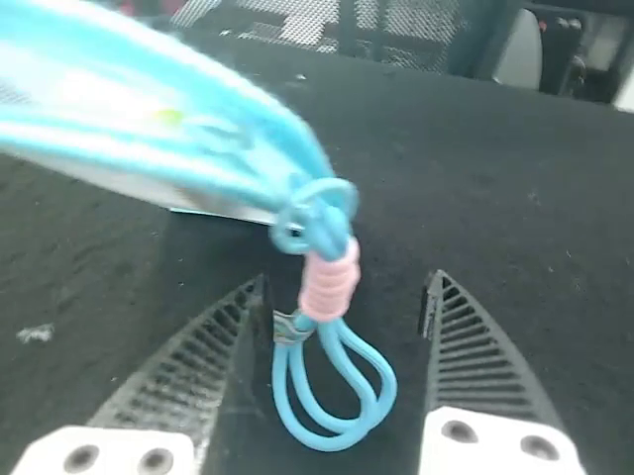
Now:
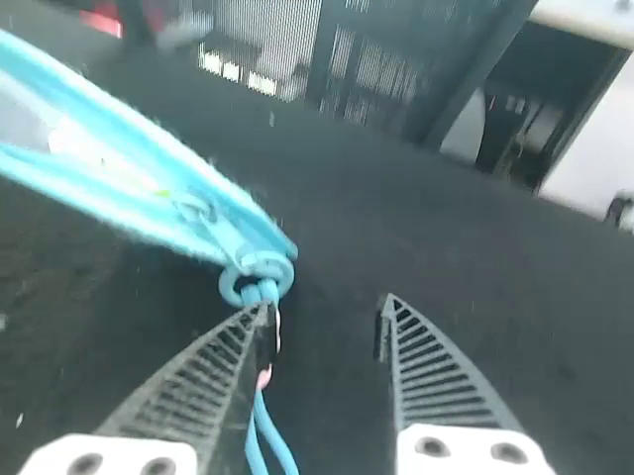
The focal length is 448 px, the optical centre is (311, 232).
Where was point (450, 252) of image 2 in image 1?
[528, 196]
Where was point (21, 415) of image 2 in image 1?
hidden
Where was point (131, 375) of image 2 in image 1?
hidden
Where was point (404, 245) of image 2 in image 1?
[472, 196]
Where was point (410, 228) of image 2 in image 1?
[476, 175]
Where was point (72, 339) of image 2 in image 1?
[119, 341]
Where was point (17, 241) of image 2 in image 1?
[54, 247]
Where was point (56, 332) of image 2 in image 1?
[102, 335]
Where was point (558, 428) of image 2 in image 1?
out of view
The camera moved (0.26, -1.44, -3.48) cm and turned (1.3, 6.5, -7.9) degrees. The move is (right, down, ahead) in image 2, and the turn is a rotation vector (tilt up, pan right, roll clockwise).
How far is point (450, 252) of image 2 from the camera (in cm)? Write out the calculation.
Same point in image 1: (528, 196)
Lens distortion: small
Without the rotation = (528, 196) rotated by (-1.3, -6.5, 7.9) degrees = (470, 233)
Disparity in x = 470 - 450 = 20 px
Pixels from centre = 470 - 311 = 159 px
Depth = (focal length * move right - pixels from centre * move ahead) / disparity = (448 * 0.26 - 159 * (-3.48)) / 20 = (116.48 - (-553.32)) / 20 = 669.8 / 20 = 33.5 cm
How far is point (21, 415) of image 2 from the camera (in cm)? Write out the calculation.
Same point in image 1: hidden, so can't triangulate
Depth by eye: about 21.4 cm
